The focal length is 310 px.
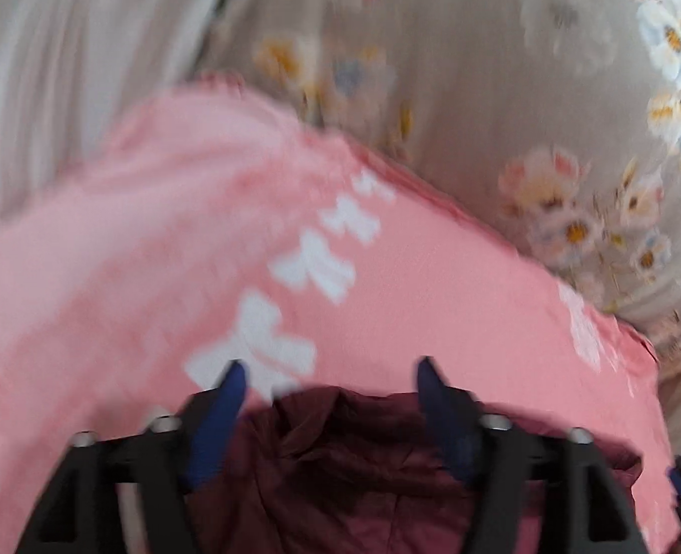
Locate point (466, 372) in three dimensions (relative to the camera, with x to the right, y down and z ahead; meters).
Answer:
(0.153, 0.115, 0.338)

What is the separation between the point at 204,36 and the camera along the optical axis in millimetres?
409

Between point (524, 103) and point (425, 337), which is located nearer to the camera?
point (425, 337)

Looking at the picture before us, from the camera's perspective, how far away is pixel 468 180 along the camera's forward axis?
22.87 inches

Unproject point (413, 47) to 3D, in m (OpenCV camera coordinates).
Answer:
(0.137, -0.416, 0.434)

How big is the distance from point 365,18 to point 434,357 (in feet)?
1.89

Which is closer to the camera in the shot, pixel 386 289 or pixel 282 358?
pixel 282 358

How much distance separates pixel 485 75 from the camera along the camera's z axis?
42.1cm

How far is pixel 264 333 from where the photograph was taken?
0.883 ft

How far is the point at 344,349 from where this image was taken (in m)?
0.29

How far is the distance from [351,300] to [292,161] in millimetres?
256

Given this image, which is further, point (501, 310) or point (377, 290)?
point (501, 310)

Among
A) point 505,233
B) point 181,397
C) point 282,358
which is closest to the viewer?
point 181,397

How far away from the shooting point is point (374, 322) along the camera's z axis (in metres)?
0.34

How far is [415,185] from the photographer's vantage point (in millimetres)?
626

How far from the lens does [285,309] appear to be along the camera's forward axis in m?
0.30

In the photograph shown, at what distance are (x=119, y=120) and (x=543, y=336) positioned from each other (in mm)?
826

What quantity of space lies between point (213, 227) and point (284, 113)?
0.34 m

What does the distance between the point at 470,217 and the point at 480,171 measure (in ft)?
0.39

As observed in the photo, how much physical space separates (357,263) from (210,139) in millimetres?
287

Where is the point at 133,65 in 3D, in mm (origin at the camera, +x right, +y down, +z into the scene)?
(-323, -338, 316)

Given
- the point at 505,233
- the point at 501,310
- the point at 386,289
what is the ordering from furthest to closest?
the point at 505,233
the point at 501,310
the point at 386,289

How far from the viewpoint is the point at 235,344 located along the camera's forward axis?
247 mm
